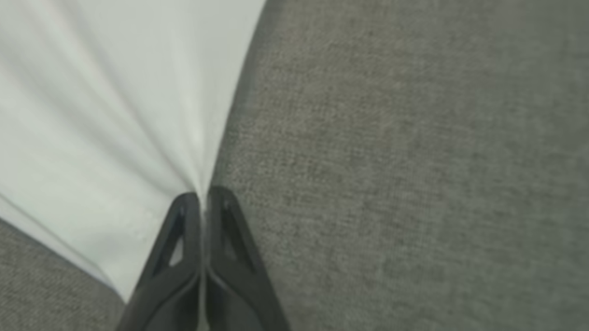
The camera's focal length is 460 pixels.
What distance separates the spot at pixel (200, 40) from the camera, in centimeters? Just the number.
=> 10.6
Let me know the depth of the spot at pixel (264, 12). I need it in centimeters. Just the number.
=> 10.8
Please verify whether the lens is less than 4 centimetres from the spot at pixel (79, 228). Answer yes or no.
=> No.
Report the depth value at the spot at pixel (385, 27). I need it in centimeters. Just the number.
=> 10.7
